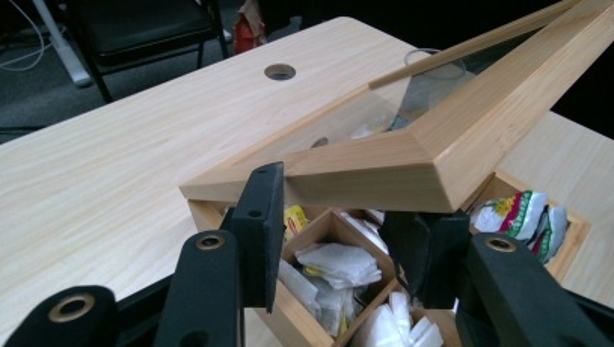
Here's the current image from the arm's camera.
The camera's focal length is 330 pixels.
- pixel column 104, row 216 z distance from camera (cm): 32.5
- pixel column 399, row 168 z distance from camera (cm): 8.0
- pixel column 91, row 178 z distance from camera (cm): 35.6
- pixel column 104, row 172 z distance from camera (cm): 36.2
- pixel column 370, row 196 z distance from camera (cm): 9.1
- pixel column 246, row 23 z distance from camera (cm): 151.8
